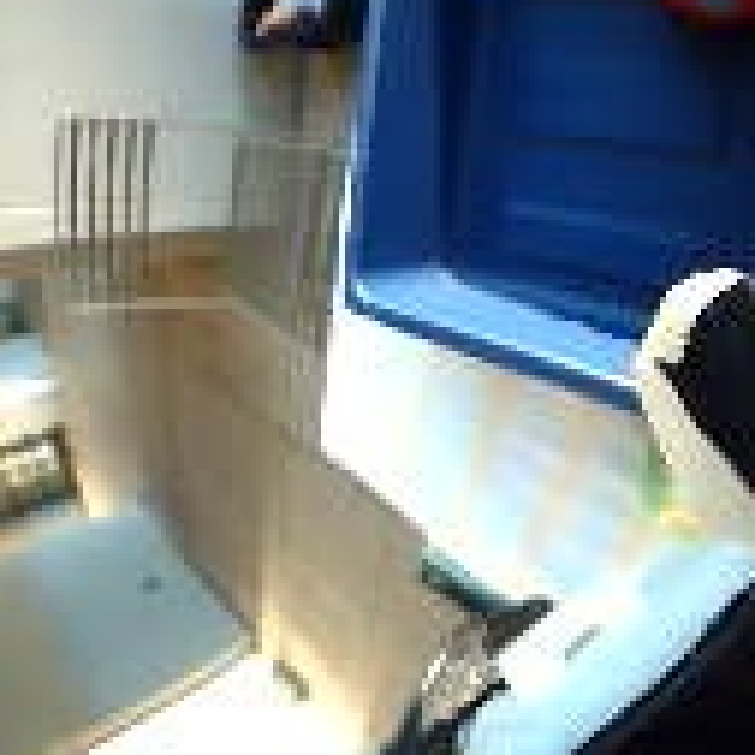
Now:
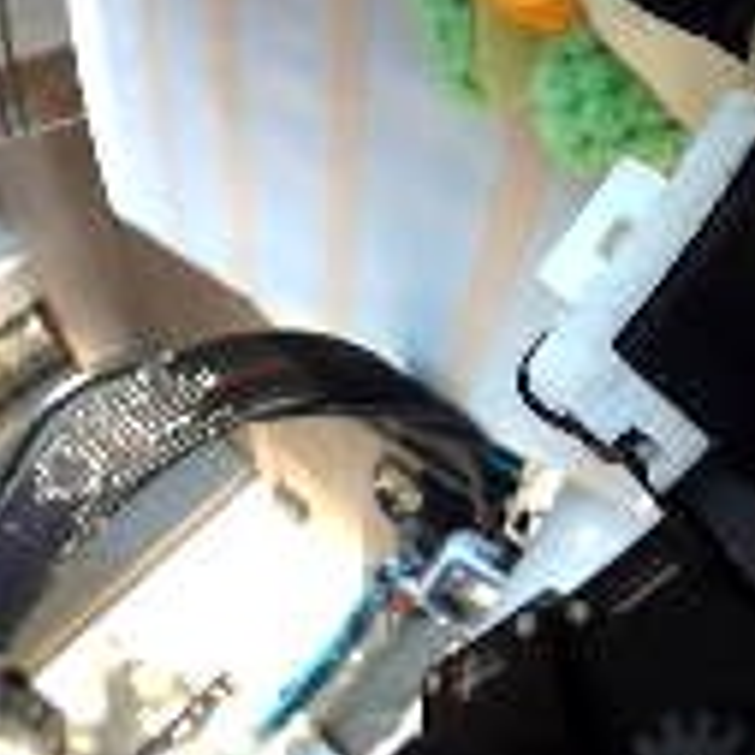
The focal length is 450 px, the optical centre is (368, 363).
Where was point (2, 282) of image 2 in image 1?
[28, 401]
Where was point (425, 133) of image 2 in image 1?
[610, 494]
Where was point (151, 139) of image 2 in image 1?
[401, 431]
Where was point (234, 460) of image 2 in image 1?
[237, 631]
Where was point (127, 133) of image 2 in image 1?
[374, 417]
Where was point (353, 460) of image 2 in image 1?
[370, 652]
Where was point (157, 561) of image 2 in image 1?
[139, 718]
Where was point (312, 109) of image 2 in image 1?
[548, 466]
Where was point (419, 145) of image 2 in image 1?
[605, 498]
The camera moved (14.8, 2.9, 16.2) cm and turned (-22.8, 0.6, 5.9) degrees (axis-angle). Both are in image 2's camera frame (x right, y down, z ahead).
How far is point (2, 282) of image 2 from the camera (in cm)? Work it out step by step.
Match in image 1: (28, 401)
Lens distortion: too large to triangulate
Estimated depth ≈ 355.3 cm
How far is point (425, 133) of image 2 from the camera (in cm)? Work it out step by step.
Match in image 1: (610, 494)
Lens distortion: too large to triangulate
Estimated depth ≈ 13.0 cm
